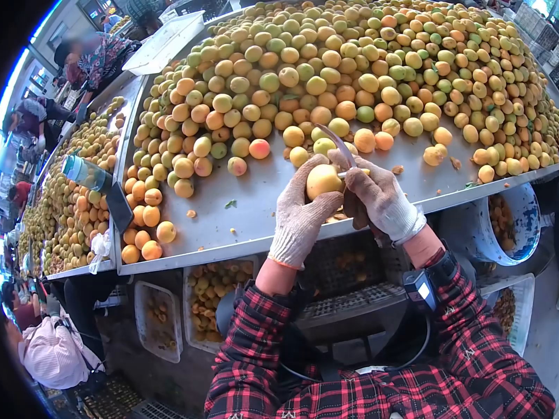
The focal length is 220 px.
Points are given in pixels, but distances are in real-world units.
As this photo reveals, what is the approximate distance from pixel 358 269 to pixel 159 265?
65.6cm

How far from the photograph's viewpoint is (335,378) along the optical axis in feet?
0.980

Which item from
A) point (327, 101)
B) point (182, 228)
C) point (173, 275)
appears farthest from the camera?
point (173, 275)

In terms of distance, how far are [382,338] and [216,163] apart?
81.0 centimetres

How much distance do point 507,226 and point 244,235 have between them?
0.892 metres

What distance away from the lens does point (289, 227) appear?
277 millimetres

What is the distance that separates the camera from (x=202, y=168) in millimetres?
488

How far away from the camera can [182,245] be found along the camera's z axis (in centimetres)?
50.2

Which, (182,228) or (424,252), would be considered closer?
(424,252)

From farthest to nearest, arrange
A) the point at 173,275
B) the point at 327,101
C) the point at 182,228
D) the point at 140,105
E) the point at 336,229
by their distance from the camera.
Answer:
the point at 173,275 > the point at 140,105 > the point at 182,228 > the point at 327,101 > the point at 336,229

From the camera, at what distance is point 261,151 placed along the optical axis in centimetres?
46.5

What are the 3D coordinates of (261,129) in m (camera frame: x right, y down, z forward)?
(-0.045, -0.185, 0.476)

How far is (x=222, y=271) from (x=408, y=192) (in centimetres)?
71.4

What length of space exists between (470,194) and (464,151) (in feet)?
0.611

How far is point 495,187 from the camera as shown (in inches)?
11.79

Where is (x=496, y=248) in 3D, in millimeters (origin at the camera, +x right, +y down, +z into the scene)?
(586, 107, 354)

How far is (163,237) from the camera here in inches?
18.44

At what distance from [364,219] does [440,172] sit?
0.304 m

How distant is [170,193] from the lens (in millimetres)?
549

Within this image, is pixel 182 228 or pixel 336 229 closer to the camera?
pixel 336 229

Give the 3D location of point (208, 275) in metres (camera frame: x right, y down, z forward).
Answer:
(-0.296, 0.264, 0.813)

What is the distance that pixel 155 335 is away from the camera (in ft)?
3.004
